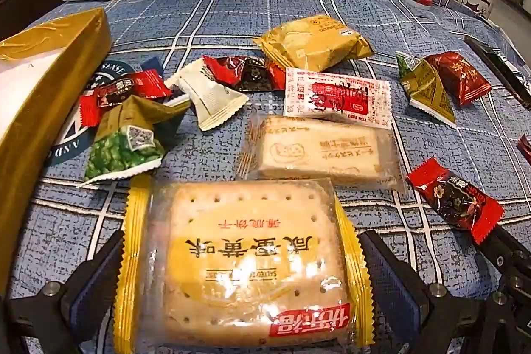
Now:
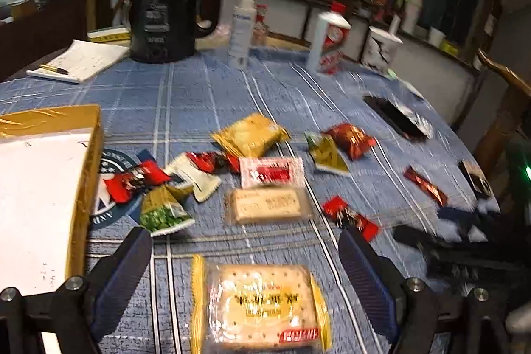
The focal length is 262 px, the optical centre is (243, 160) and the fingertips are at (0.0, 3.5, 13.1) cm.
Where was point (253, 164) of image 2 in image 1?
[308, 80]
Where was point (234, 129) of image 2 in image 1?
[287, 29]
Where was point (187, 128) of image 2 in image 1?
[223, 32]
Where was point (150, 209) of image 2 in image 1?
[103, 134]
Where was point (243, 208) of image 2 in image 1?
[274, 150]
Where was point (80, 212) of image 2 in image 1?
[14, 138]
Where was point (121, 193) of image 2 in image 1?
[93, 113]
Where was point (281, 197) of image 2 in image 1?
[349, 141]
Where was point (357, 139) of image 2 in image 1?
[467, 76]
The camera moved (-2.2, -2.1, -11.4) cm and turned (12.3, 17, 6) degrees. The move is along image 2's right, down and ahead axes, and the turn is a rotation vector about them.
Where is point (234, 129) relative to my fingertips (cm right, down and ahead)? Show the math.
In image 1: (287, 29)
Lens distortion: large, but it has little effect on this depth
Without the rotation = (287, 29) rotated by (-12.3, -17, -6) degrees = (198, 94)
Shift in x = 198 - 234 = -36 px
Pixels from centre = 198 - 243 = -45 px
Depth = (focal length * move right - pixels from centre * move ahead) / shift = (262 * (-2.2) - (-45) * (-11.4)) / (-36) = (-576.4 - 513) / (-36) = -1089.4 / (-36) = 30.3 cm
Right of the camera = (x - centre x) * depth / focal length = (234 - 243) * 30.3 / 262 = -1.0 cm
Down from the camera = (y - centre y) * depth / focal length = (129 - 160) * 30.3 / 262 = -3.6 cm
From the fingertips = (right, down, depth) - fingertips = (-1.0, -3.6, 30.3) - (0.0, 3.5, 13.1) = (-1.0, -7.1, 17.2) cm
Is that point where the fingertips would close? no
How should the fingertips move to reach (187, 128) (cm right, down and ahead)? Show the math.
In image 1: (223, 32)
Lens distortion: large, but it has little effect on this depth
Without the rotation = (223, 32) rotated by (-12.3, -17, -6) degrees = (135, 96)
Shift in x = 135 - 187 = -52 px
Pixels from centre = 135 - 243 = -108 px
Depth = (focal length * move right - pixels from centre * move ahead) / shift = (262 * (-2.2) - (-108) * (-11.4)) / (-52) = (-576.4 - 1231.2) / (-52) = -1807.6 / (-52) = 34.8 cm
Right of the camera ≈ -7.6 cm
Down from the camera ≈ -4.3 cm
From the fingertips = (right, down, depth) - fingertips = (-7.6, -4.3, 34.8) - (0.0, 3.5, 13.1) = (-7.6, -7.8, 21.7) cm
Is that point where the fingertips would close? no
